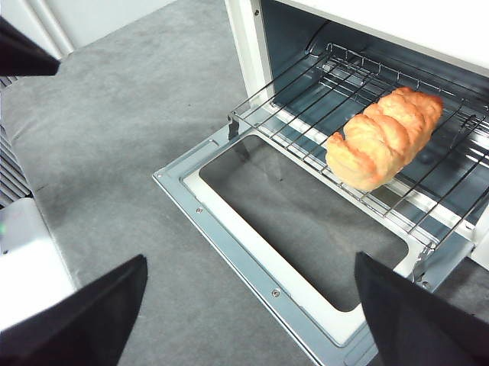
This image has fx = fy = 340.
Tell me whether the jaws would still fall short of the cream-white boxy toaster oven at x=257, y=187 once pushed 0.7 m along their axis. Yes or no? No.
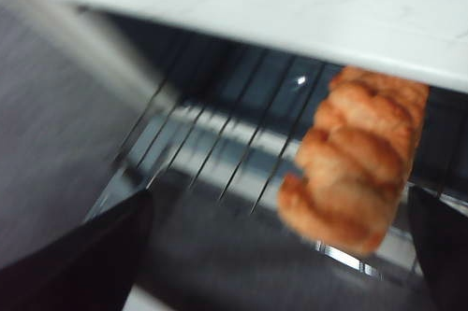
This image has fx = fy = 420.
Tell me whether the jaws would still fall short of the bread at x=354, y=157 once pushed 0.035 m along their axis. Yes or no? Yes.
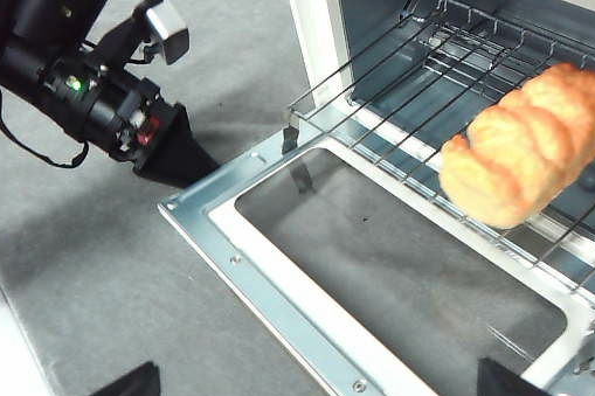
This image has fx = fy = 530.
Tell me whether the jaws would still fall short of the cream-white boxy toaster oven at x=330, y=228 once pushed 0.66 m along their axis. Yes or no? No.
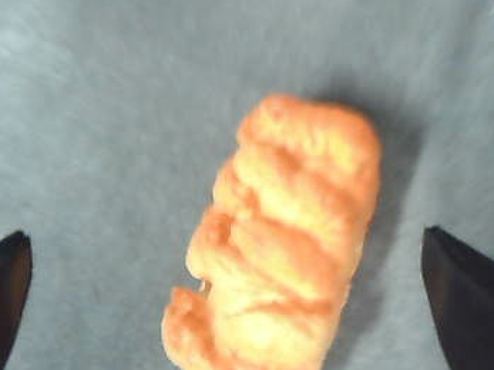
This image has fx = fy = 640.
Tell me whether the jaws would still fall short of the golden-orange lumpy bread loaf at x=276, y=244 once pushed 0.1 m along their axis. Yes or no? No.
